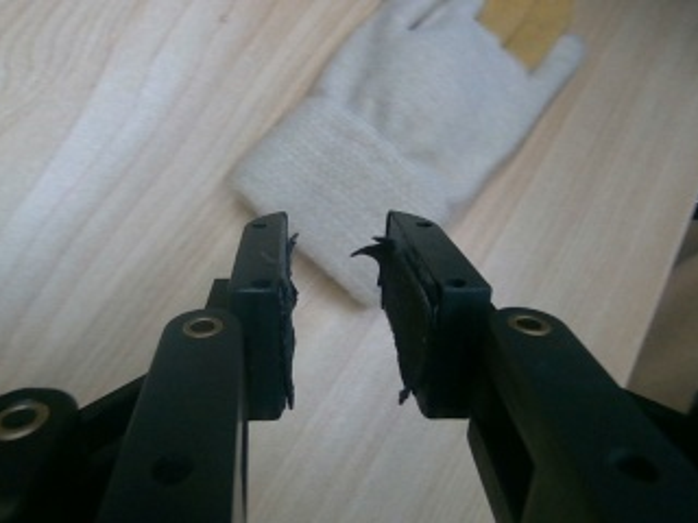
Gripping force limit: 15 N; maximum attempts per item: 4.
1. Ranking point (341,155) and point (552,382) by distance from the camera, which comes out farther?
Point (341,155)
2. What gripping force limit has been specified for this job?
15 N
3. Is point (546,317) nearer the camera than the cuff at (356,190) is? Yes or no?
Yes
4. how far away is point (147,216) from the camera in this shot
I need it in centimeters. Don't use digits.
Seventeen centimetres
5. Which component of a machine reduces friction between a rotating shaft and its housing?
A bearing
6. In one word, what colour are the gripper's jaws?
Black
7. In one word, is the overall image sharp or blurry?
Blurry
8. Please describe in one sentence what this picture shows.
The open black jaws of a gripper with ragged inner pads are positioned above a pale glove lying on a light wood-grain surface.
